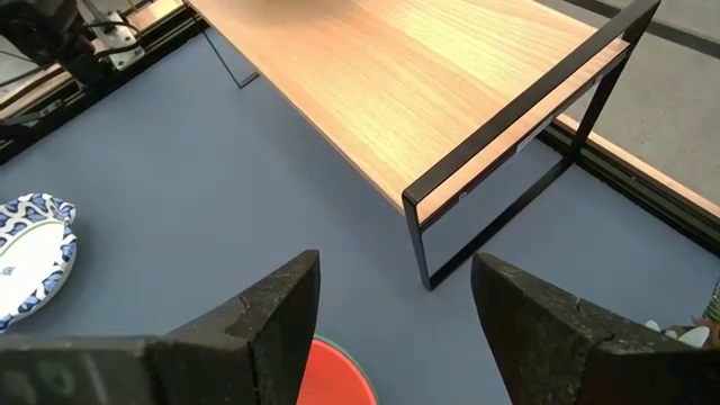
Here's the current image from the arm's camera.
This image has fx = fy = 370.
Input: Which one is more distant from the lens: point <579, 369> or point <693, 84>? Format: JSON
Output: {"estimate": "point <693, 84>"}
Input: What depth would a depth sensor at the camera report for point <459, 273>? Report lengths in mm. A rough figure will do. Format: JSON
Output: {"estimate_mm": 359}
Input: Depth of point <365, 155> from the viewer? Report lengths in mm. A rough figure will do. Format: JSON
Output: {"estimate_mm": 267}
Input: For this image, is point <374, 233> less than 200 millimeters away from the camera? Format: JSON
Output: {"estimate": false}
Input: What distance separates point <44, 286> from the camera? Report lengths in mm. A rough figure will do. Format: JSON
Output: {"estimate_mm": 392}
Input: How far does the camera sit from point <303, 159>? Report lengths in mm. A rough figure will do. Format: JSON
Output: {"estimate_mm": 468}
